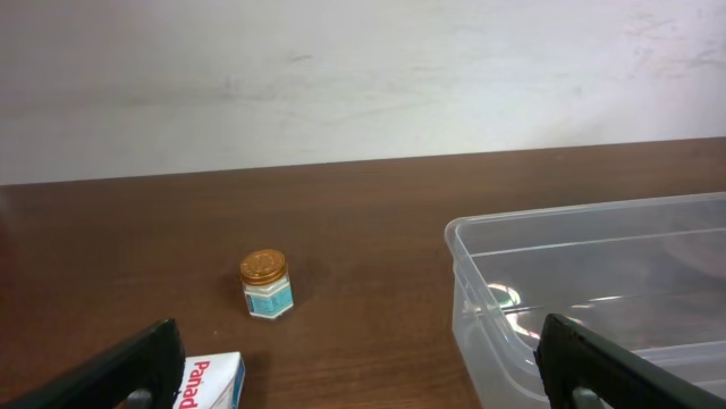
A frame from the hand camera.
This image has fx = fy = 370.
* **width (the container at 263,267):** 3.7 cm
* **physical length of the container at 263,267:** 6.0 cm
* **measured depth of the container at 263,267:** 30.8 cm
